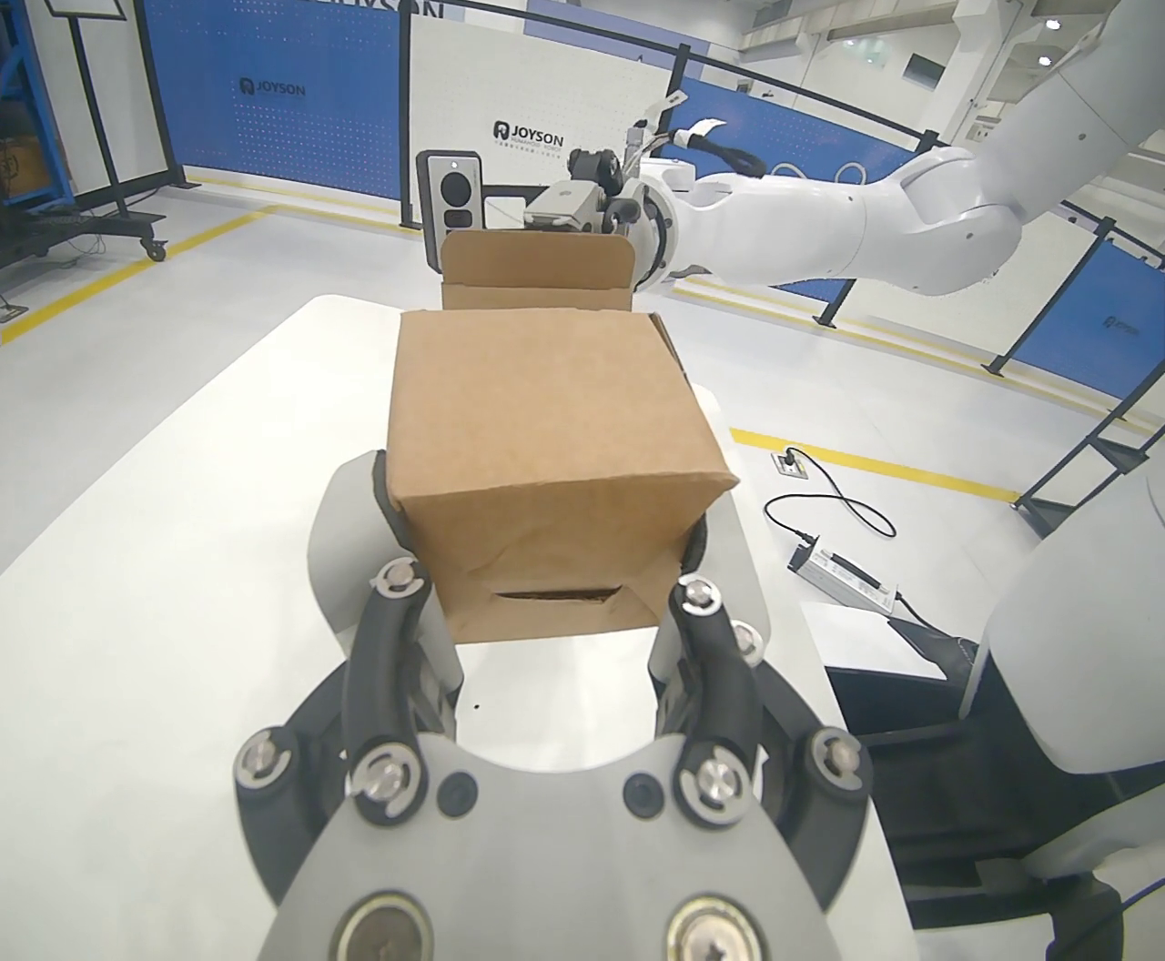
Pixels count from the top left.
A gripper closing on the box at pixel x=556, y=461 needs an opening of about 8 centimeters.
Of the power strip and the box at pixel x=556, y=461, the one sitting further away is the power strip.
The real-world distance between the power strip at pixel x=835, y=575 and the box at pixel x=556, y=461 is approximately 135 centimeters.
Lengthwise, the box at pixel x=556, y=461 comes in at around 14 centimeters.
